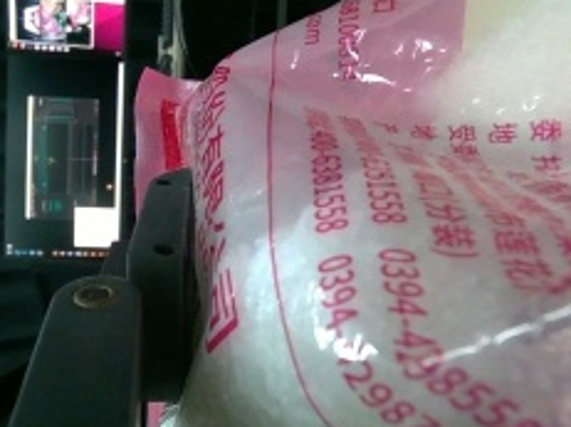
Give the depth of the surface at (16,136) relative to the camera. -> About 171.6 cm.
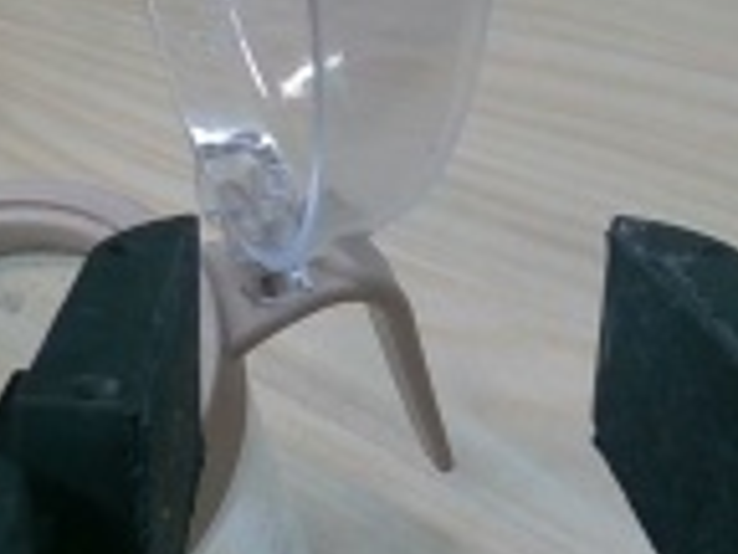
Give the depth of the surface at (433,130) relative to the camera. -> About 11.8 cm.
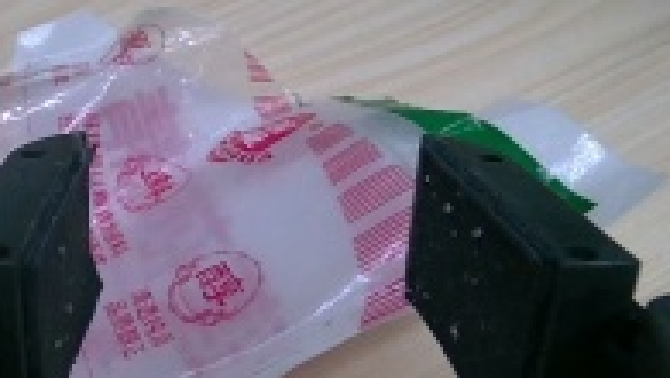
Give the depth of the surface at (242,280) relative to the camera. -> About 15.1 cm.
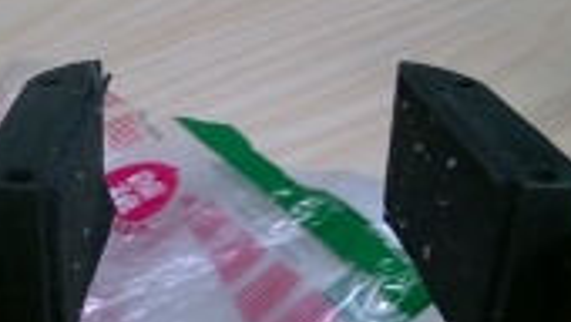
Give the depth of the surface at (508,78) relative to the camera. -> About 31.8 cm.
